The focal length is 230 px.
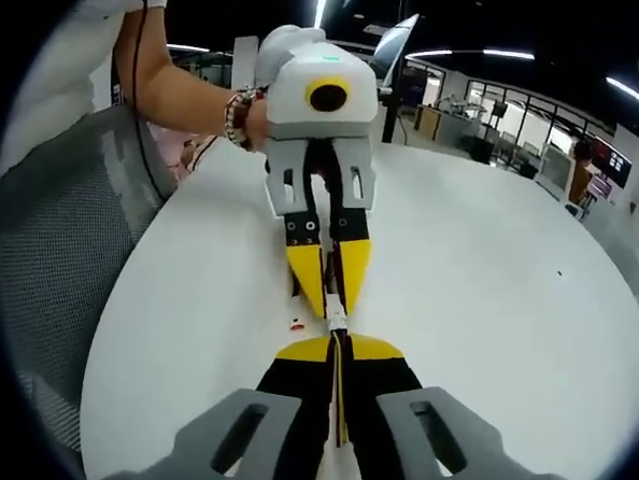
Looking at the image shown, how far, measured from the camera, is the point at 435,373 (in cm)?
12.8

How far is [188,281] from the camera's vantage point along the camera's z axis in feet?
0.584

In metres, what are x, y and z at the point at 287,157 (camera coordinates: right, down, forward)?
(-0.023, -0.059, 0.156)

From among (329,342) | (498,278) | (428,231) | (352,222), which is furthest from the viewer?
(428,231)

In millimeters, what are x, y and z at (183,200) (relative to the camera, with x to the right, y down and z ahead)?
(-193, -54, 277)

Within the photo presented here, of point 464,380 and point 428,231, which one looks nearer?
point 464,380

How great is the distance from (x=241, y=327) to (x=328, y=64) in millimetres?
184

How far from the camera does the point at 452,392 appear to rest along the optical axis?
115 millimetres

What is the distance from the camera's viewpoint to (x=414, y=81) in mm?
4324

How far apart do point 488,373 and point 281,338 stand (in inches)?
6.64

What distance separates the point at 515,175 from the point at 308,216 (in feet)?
3.133

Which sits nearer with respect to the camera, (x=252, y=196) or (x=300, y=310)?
(x=300, y=310)

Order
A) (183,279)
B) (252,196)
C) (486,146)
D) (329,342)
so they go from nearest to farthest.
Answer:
(329,342) < (183,279) < (252,196) < (486,146)

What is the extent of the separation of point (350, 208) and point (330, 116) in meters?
0.063

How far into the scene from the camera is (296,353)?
9.2cm

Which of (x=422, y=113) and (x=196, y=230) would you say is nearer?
(x=196, y=230)

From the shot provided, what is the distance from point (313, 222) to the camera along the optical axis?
0.480 ft

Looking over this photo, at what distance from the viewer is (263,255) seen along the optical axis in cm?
21.1

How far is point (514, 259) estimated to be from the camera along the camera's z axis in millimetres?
232

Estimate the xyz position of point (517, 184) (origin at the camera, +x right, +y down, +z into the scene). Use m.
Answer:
(0.675, -0.191, 0.540)

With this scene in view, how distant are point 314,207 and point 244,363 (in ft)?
0.385

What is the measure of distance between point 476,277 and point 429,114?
16.021ft

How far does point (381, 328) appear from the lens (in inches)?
6.29
